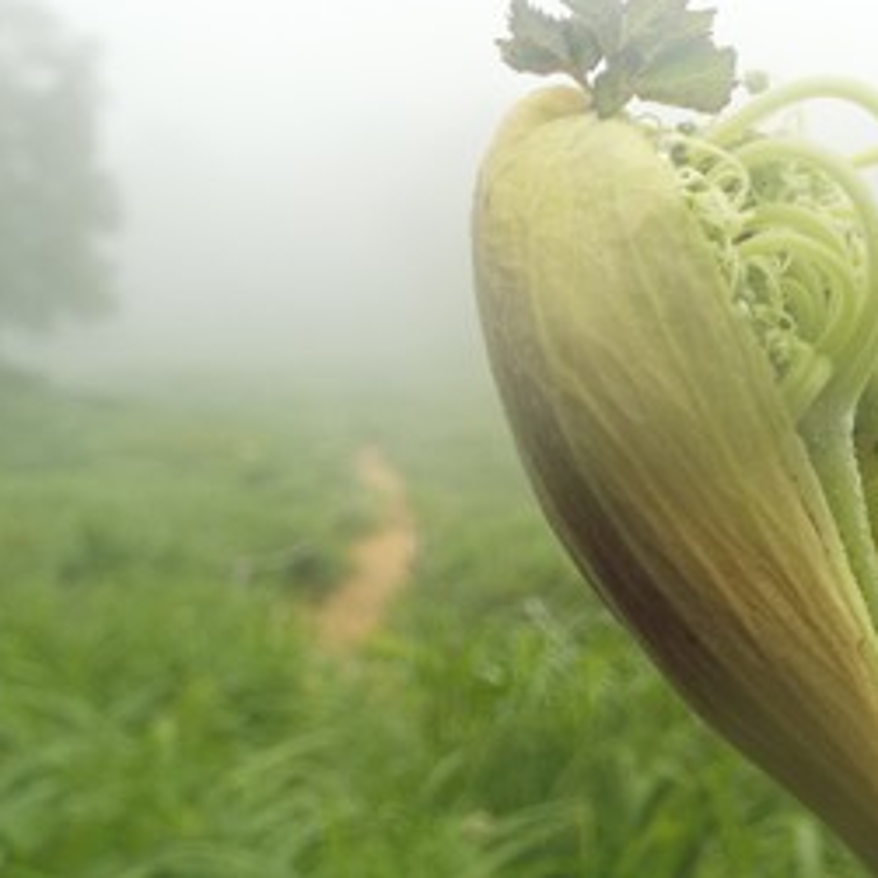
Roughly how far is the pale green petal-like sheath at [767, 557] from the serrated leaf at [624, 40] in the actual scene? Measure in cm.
5.4
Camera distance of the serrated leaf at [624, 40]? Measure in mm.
262
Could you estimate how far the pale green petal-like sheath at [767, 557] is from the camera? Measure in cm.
25.6
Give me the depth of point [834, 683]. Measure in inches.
10.2
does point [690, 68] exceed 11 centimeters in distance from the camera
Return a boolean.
True
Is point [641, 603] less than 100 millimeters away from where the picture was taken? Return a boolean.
False
